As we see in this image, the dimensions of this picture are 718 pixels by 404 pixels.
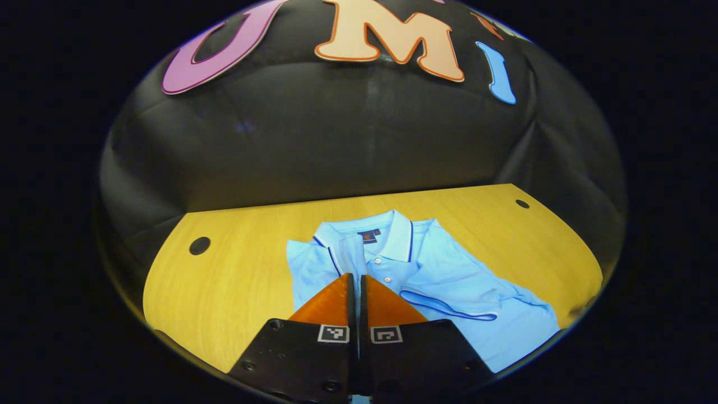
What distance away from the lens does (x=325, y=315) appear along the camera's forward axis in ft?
0.267

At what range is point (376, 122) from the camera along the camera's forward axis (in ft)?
0.970

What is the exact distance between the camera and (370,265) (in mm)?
235

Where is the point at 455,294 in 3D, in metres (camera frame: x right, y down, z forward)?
(0.120, 0.126, 0.175)

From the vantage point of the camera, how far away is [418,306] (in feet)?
0.560

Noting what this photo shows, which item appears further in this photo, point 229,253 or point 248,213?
point 248,213

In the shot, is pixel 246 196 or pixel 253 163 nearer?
pixel 253 163

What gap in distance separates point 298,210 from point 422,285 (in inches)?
10.81

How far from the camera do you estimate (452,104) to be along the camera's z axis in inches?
11.48

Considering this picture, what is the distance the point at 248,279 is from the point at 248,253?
0.057 meters

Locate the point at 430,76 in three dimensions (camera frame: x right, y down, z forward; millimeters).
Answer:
(143, -293, 246)

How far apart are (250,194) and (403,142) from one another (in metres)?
0.335

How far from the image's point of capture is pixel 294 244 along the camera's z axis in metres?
0.239

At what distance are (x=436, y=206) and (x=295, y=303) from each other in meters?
0.332

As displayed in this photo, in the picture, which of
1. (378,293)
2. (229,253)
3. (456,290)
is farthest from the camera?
(229,253)

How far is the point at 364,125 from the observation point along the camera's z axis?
0.968 ft

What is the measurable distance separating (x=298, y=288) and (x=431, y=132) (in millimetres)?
391

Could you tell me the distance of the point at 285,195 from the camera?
0.347 m

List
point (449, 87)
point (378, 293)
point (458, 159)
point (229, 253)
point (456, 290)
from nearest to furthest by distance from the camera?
point (378, 293) < point (456, 290) < point (229, 253) < point (449, 87) < point (458, 159)

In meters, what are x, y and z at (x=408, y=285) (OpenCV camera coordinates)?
(0.061, 0.113, 0.197)

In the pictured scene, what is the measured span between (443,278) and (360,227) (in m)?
0.167

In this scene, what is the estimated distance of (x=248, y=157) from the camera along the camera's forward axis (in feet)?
0.908
